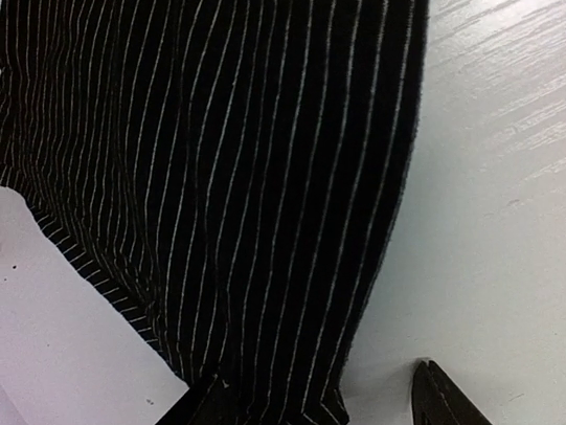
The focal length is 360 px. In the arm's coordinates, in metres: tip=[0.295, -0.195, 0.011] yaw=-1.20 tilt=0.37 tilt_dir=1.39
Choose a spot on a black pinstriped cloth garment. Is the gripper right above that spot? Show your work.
Black pinstriped cloth garment: pixel (210, 111)
Spot straight below the gripper: (327, 376)
Offset right in the image ~ -0.031 m
Offset up in the image ~ 0.074 m
Image right, in the arm's axes = (cos(yaw), sin(yaw)) = (cos(-1.20), sin(-1.20)) = (0.362, -0.932)
Image up, in the arm's axes = (-sin(yaw), cos(yaw)) = (0.932, 0.362)
Move = offset right * image right + offset up * image up = -0.031 * (0.362, -0.932) + 0.074 * (0.932, 0.362) = (0.058, 0.056) m
Goal = tip + move = (0.295, -0.195) + (0.058, 0.056) = (0.353, -0.139) m
Length of the move = sqrt(0.058**2 + 0.056**2) = 0.081 m
Lined up (within 0.02 m)? 0.081 >= 0.02, so no
